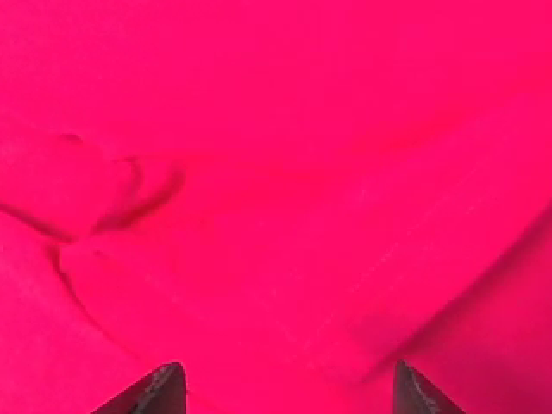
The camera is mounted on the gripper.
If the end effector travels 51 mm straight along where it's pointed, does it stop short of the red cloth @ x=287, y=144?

Yes

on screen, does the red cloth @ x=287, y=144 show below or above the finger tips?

Above

